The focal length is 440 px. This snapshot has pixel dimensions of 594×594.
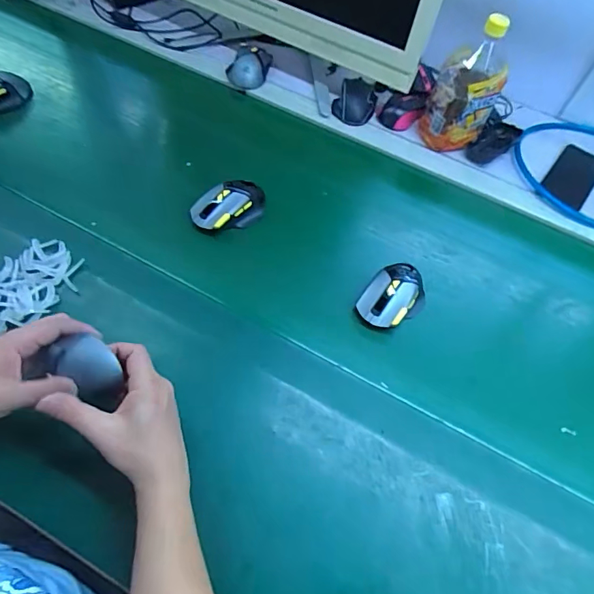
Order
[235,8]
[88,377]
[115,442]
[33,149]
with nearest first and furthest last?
1. [115,442]
2. [88,377]
3. [33,149]
4. [235,8]

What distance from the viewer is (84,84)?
0.819 meters

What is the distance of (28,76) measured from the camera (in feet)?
2.636

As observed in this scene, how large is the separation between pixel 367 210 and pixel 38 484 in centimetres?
54.2

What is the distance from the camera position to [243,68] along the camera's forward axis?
31.61 inches

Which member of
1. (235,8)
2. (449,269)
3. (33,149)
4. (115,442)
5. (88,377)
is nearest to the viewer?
(115,442)

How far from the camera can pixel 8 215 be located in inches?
25.56

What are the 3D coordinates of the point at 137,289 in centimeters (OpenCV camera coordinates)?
(-21.0, -1.0, 58.2)

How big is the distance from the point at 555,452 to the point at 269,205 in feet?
1.618

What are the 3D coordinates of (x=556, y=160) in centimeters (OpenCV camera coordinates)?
(45.2, -23.8, 77.1)

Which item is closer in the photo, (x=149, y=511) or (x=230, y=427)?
(x=149, y=511)

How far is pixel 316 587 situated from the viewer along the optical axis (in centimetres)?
42.6

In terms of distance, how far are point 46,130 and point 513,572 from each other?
0.904 meters

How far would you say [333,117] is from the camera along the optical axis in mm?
769

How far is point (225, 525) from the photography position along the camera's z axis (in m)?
0.456

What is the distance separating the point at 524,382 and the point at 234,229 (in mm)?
441

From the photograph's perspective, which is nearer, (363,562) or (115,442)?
(115,442)

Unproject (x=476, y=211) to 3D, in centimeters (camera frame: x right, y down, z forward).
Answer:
(27.9, -13.3, 68.8)

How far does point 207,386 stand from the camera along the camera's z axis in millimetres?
521

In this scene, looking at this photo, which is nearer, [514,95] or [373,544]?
[373,544]

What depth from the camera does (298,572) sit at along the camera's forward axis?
0.434 metres

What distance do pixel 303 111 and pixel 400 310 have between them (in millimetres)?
433

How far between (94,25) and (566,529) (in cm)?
114.3
